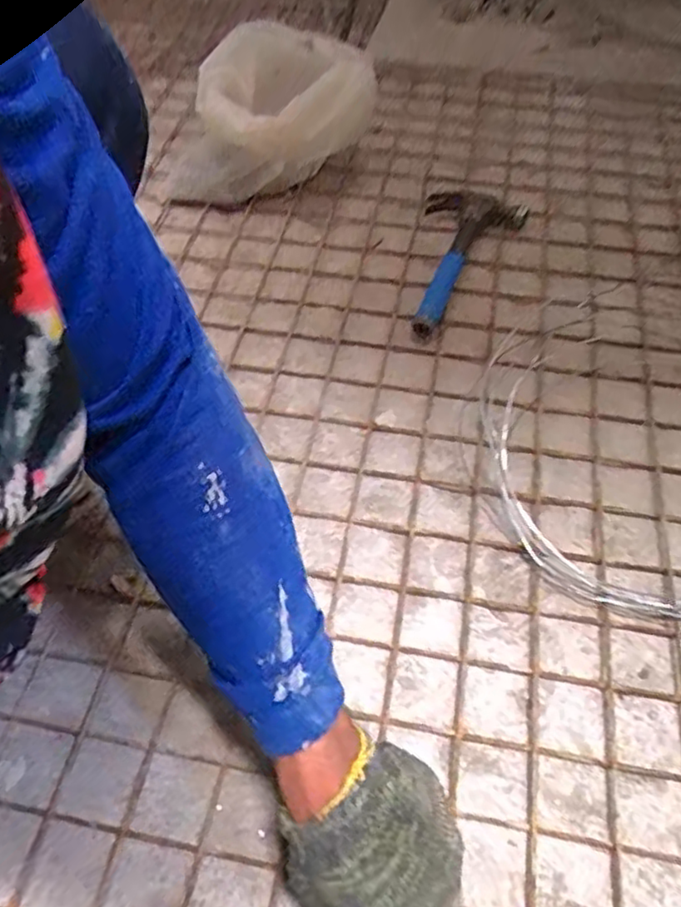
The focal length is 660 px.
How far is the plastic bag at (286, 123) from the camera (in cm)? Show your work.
Endpoints: (194, 108), (375, 108)
Actual size ≈ 23.1 cm
Size in pixels = 375 − 194 = 181 px
Distance from the camera = focal length × actual size ÷ size in pixels = 660 × 23.1 ÷ 181 = 84.2 cm
